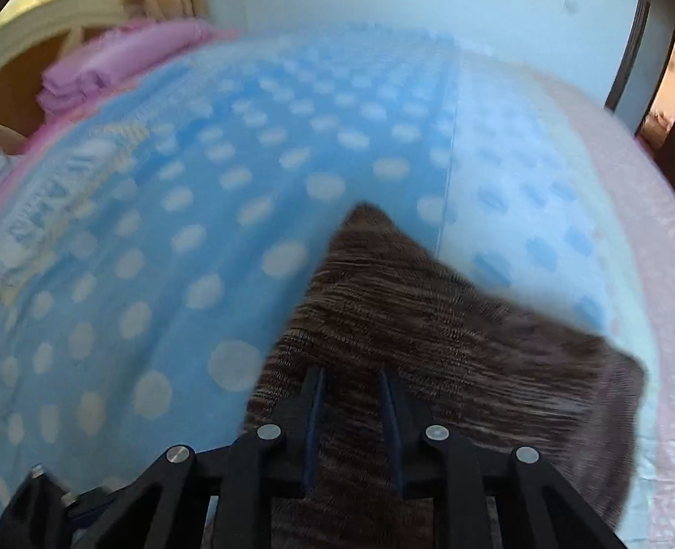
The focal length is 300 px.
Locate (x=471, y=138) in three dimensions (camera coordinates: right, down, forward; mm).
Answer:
(169, -178, 333)

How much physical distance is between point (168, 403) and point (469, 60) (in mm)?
1003

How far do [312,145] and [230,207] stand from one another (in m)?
0.13

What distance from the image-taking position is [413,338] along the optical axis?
142 mm

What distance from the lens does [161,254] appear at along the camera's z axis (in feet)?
0.74

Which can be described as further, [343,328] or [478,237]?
[478,237]

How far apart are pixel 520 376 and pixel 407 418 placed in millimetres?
96

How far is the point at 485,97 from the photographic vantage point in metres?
0.45

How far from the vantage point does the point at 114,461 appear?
0.12m

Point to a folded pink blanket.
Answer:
(116, 64)

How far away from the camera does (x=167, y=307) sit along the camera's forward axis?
195mm

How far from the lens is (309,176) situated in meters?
0.28

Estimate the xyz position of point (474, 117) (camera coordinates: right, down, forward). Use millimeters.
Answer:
(202, -241, 378)

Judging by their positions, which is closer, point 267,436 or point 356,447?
point 267,436

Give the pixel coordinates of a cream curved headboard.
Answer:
(46,22)

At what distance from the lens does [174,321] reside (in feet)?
0.62

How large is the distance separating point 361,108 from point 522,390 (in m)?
0.40

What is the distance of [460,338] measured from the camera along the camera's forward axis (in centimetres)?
14.3

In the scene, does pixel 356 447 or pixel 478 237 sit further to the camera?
pixel 478 237
